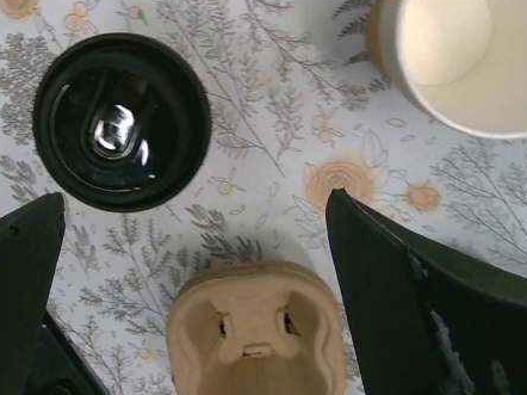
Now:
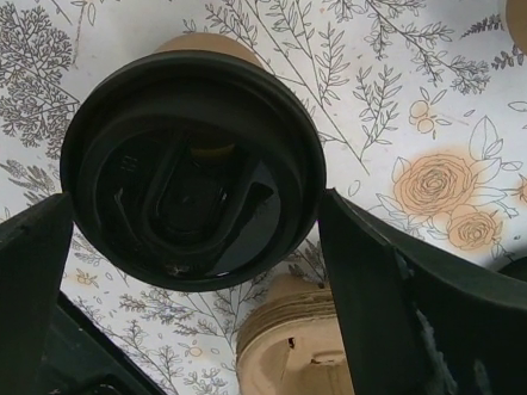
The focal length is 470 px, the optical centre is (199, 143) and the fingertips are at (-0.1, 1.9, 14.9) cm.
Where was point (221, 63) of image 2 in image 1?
[155, 47]
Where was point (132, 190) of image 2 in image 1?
[76, 115]
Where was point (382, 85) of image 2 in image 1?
[288, 102]
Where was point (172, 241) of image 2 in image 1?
[98, 156]
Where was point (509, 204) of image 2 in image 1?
[402, 209]
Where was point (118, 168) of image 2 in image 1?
[69, 103]
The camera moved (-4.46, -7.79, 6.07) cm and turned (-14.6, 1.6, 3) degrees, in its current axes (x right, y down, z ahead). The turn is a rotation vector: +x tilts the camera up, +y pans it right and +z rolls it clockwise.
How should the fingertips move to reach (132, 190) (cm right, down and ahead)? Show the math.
Same point in image 1: (76, 115)
Lens distortion: small
With the camera's turn undone = (76, 115) rotated by (14.6, -1.6, -3) degrees = (51, -3)
Shift in y = -3 - 190 = -193 px
Pixels from centre = -3 - 143 = -146 px
Depth = (focal length × move down - pixels from centre × move ahead) / shift = (470 × (-7.79) - (-146) × 6.07) / (-193) = (-3661.3 - (-886.22)) / (-193) = -2775.08 / (-193) = 14.4 cm
Right of the camera = (x - centre x) × depth / focal length = (132 - 199) × 14.4 / 470 = -2.1 cm
Down from the camera = (y - centre y) × depth / focal length = (190 - 143) × 14.4 / 470 = 1.4 cm
Offset = (right, down, depth) - fingertips = (-2.1, 1.4, 14.4) - (-0.1, 1.9, 14.9) = (-2.0, -0.5, -0.5) cm
If I closed now, would that point be between the fingertips? yes
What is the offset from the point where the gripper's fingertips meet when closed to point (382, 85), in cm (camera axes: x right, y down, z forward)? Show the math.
Same point in image 1: (288, 102)
Lens distortion: small
With the camera's turn undone = (288, 102) rotated by (14.6, -1.6, -3) degrees = (274, -28)
Shift in y = -28 - 85 = -113 px
Pixels from centre = -28 - 143 = -171 px
Depth = (focal length × move down - pixels from centre × move ahead) / shift = (470 × (-7.79) - (-171) × 6.07) / (-113) = (-3661.3 - (-1037.97)) / (-113) = -2623.33 / (-113) = 23.2 cm
Right of the camera = (x - centre x) × depth / focal length = (382 - 199) × 23.2 / 470 = 9.0 cm
Down from the camera = (y - centre y) × depth / focal length = (85 - 143) × 23.2 / 470 = -2.9 cm
Offset = (right, down, depth) - fingertips = (9.0, -2.9, 23.2) - (-0.1, 1.9, 14.9) = (9.1, -4.8, 8.3) cm
If I closed now, would that point be between the fingertips? no
